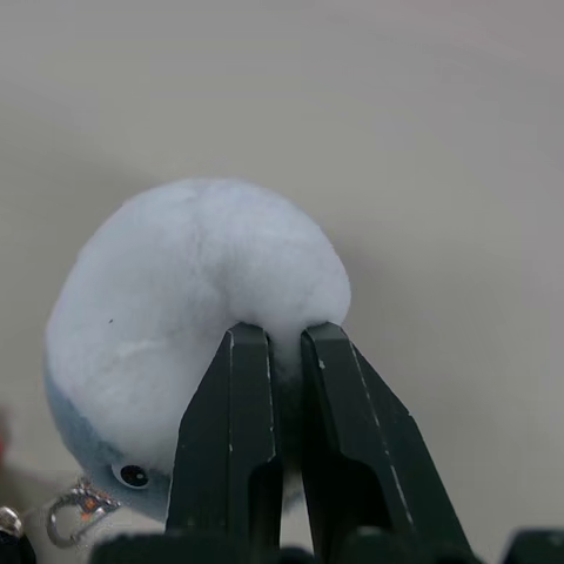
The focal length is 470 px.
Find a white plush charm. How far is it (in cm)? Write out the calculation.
Position in the image: (197, 257)
Edges: (64, 438), (300, 210)
Apparent size = sqrt((300 - 64)^2 + (438 - 210)^2) = 328 px
Physical size: about 7.3 cm
Depth = focal length * physical size / apparent size = 470 * 7.3 / 328 = 10.5 cm
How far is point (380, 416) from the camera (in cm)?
6.7
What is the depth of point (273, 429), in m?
0.064
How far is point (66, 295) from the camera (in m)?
0.105
